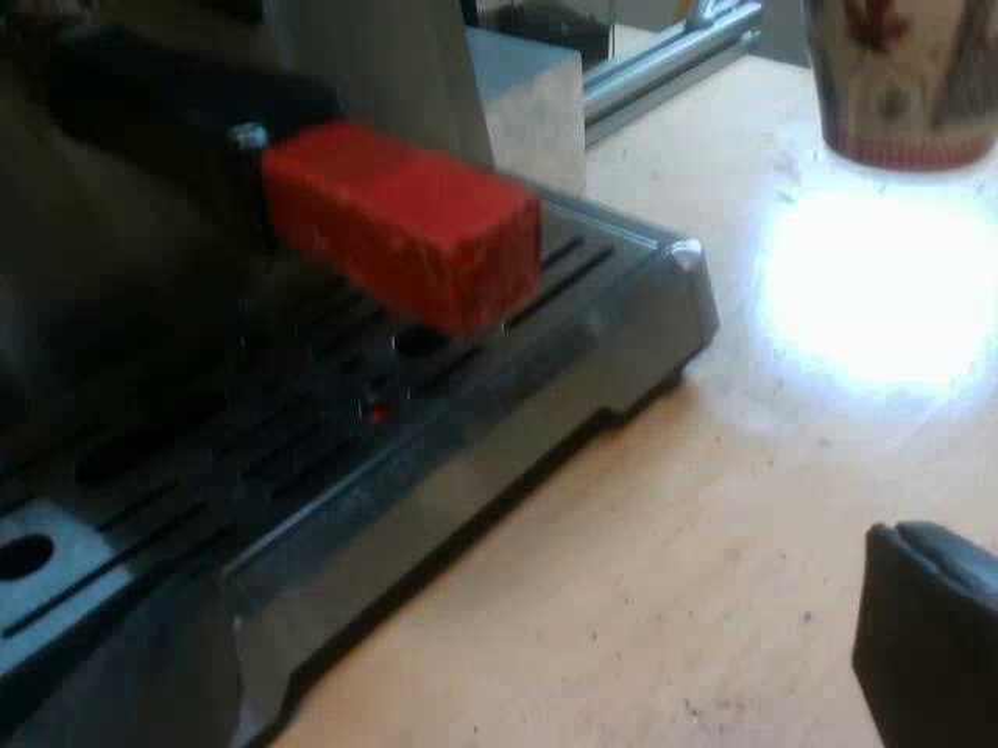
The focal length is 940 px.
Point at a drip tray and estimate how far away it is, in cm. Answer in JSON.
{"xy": [206, 538], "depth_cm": 27.3}
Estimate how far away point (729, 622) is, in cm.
30.3
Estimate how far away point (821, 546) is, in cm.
32.4
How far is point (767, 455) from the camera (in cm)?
35.9
